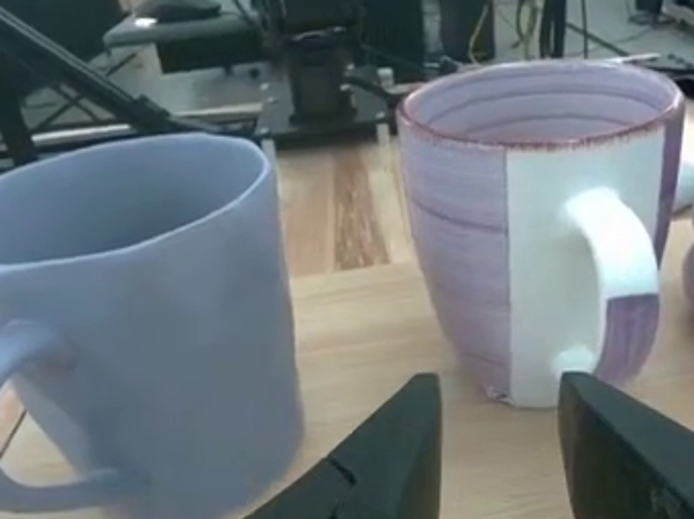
need width of the white-handled mug
Give it in millimetres. Leave out the unit. 77
What does the white-handled mug measure lengthwise? Give it in millimetres. Leave out the unit. 119
How far into the scene is the white-handled mug, counting from the camera? Give it in millimetres. Leave out the unit. 179
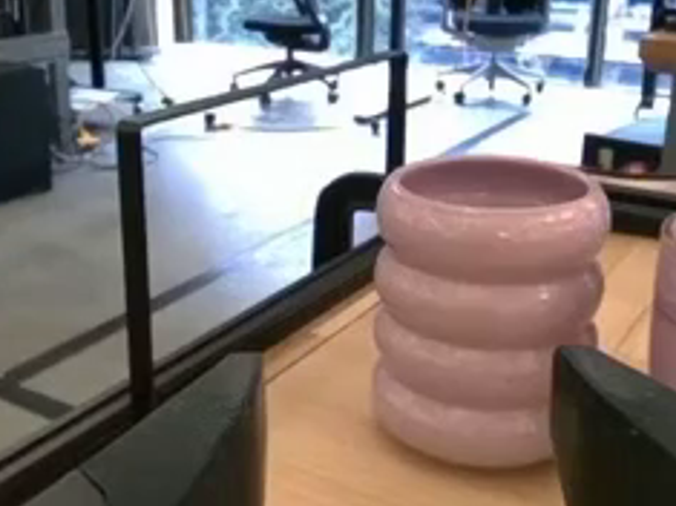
need width of the ribbed mug
Give it in millimetres. Leave out the unit. 79
What does the ribbed mug measure lengthwise? Give it in millimetres. Leave out the unit. 122
How far into the scene is the ribbed mug, counting from the camera? Give it in millimetres. Leave out the unit. 330
